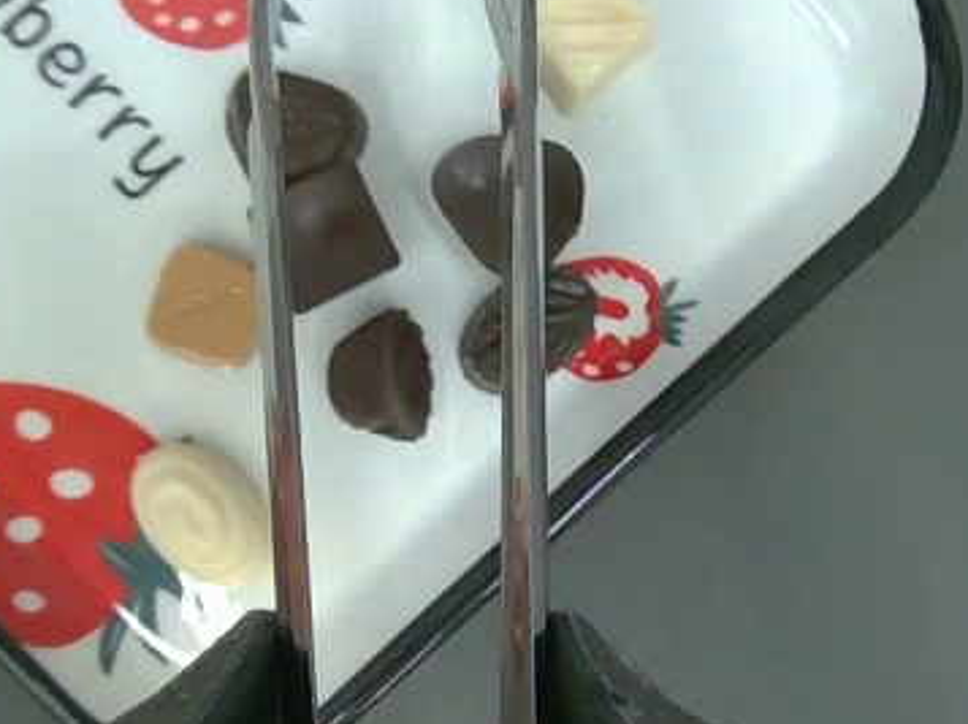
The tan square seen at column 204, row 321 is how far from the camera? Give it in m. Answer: 0.249 m
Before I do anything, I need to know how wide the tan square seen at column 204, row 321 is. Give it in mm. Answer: 24 mm
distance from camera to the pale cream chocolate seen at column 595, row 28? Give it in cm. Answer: 24.4 cm
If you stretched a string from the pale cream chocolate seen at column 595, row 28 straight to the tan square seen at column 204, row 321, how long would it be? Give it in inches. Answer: 4.5 in
